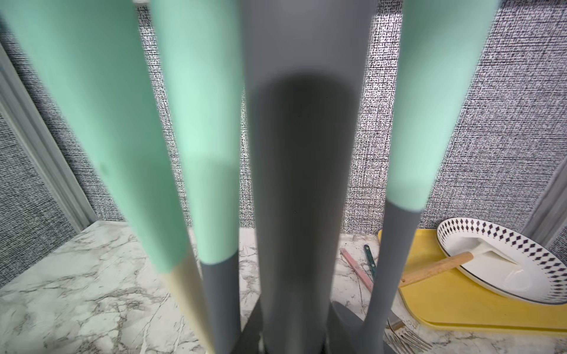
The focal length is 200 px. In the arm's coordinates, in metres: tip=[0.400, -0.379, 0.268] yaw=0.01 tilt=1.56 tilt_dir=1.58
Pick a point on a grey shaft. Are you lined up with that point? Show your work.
Grey shaft: at (225, 332)
Spot straight below the gripper: below the image
Gap right in the image: about -0.021 m
Gap up in the image: about -0.026 m (measured in the arm's xy plane; from this camera angle, the point appears above the landing spot)
Image right, in the arm's axes = (cos(yaw), sin(yaw)) = (cos(0.01), sin(0.01)) = (1.000, 0.010)
Image up, in the arm's axes = (-sin(yaw), cos(yaw)) = (-0.010, 1.000)
Move = gap right * image right + gap up * image up = -0.021 * (1.000, 0.010) + (-0.026) * (-0.010, 1.000) = (-0.021, -0.026) m
Goal = tip + move = (0.400, -0.379) + (-0.021, -0.026) = (0.379, -0.405) m
Length of the move = sqrt((-0.021)^2 + (-0.026)^2) = 0.033 m
Lined up (within 0.02 m)? 0.033 >= 0.02, so no
